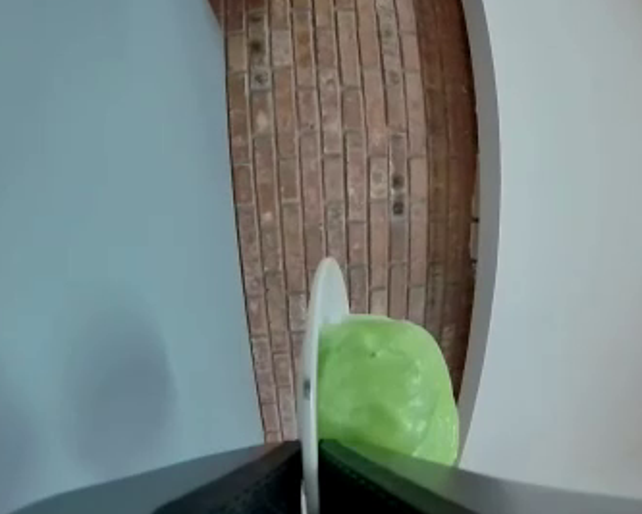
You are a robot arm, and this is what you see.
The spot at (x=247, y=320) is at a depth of 77.3 centimetres.
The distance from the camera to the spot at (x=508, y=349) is 70.5 centimetres.
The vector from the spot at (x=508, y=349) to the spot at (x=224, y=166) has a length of 87.8 centimetres.
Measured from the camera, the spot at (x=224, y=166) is 65.6 centimetres away.
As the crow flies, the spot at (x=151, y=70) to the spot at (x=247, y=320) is 62.2 centimetres.
